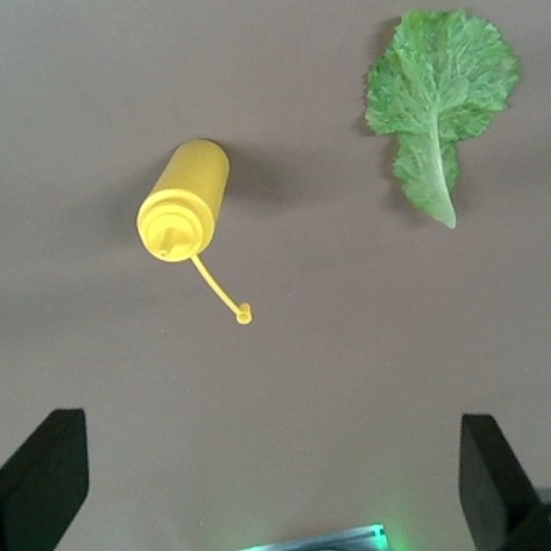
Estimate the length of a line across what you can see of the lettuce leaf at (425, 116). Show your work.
Physical span ≈ 14.1 cm
Endpoints: (398, 179), (470, 15)
Apparent span = √((470 − 398)² + (179 − 15)²) = 179 px
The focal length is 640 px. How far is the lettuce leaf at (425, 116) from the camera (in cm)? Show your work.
Depth = focal length × physical span ÷ apparent span = 640 × 14.1 ÷ 179 = 50.4 cm
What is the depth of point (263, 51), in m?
0.500
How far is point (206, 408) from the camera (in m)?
0.610
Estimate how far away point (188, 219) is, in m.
0.385
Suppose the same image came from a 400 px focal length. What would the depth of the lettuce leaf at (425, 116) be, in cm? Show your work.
Depth = focal length × physical span ÷ apparent span = 400 × 14.1 ÷ 179 = 31.5 cm
